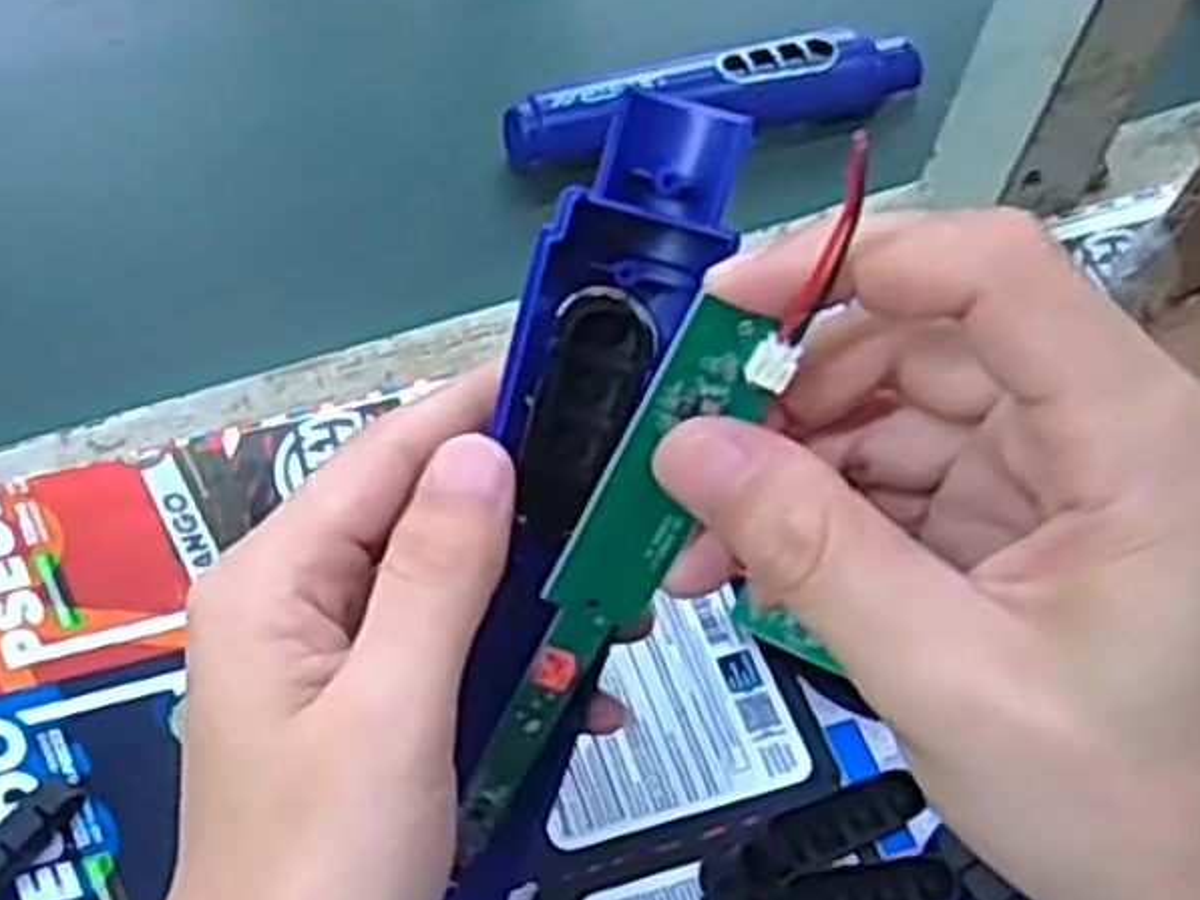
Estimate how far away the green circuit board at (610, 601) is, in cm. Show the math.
Edge pixels: (776, 322), (462, 844)
True span ≈ 11.5 cm
Apparent span = sqrt((776 - 462)^2 + (844 - 322)^2) = 609 px
Focal length ≈ 1370 px
Distance = focal length * true span / apparent span = 1370 * 11.5 / 609 = 25.9 cm
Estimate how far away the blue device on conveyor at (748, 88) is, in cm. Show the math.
Edge pixels: (502, 130), (920, 59)
True span ≈ 16.9 cm
Apparent span = sqrt((920 - 502)^2 + (130 - 59)^2) = 424 px
Distance = focal length * true span / apparent span = 1370 * 16.9 / 424 = 54.6 cm
